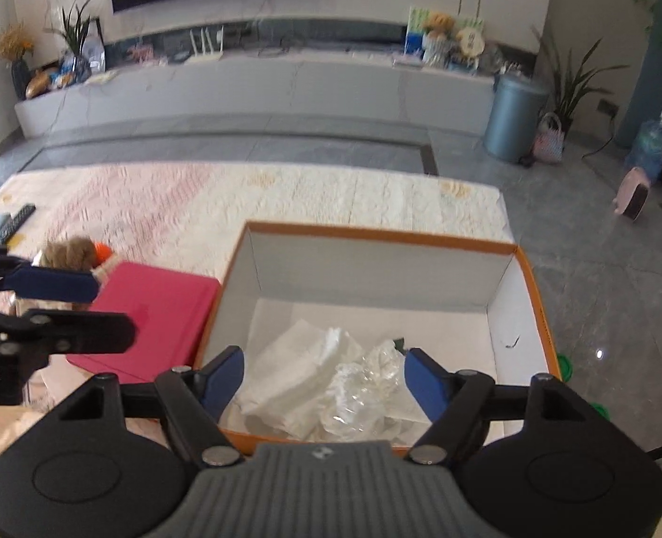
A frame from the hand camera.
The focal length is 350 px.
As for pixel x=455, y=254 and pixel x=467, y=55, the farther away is pixel x=467, y=55.
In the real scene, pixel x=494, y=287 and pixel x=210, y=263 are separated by 361 mm, point to point.
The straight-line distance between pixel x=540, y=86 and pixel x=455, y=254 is 1428 mm.
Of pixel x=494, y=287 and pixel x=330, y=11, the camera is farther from pixel x=330, y=11.
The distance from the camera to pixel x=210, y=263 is 459 mm.
